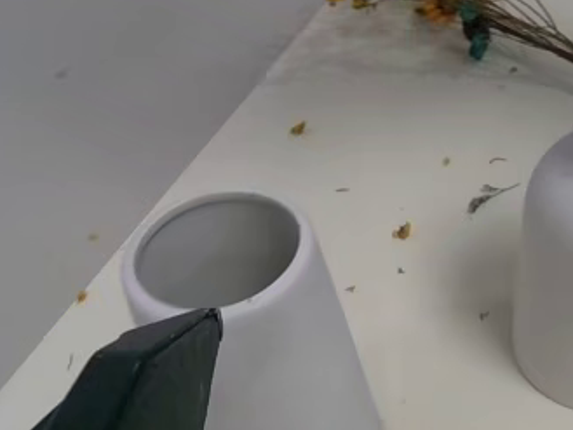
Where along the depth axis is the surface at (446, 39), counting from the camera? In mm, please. roughly 519 millimetres
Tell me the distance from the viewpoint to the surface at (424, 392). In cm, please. roughly 29.6 centimetres
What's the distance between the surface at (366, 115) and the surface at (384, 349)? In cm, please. roughly 19.2 centimetres
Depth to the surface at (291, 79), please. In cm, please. roughly 50.7 centimetres
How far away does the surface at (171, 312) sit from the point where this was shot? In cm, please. roughly 17.6 centimetres
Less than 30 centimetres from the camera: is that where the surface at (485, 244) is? no
